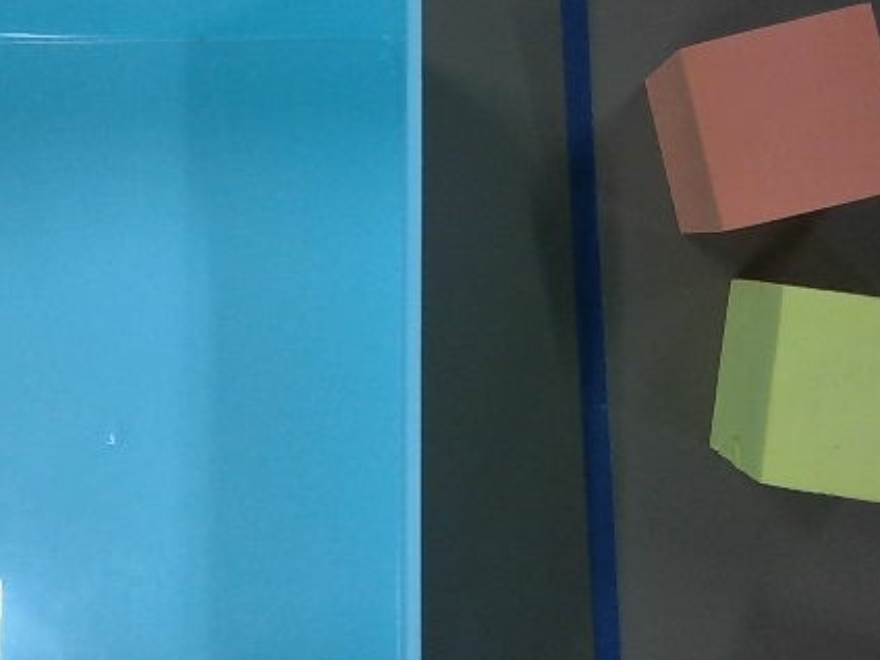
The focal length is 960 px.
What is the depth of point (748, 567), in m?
0.361
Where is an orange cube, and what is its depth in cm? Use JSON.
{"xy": [777, 119], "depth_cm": 30.7}
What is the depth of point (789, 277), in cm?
36.2
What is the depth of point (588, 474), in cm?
36.4
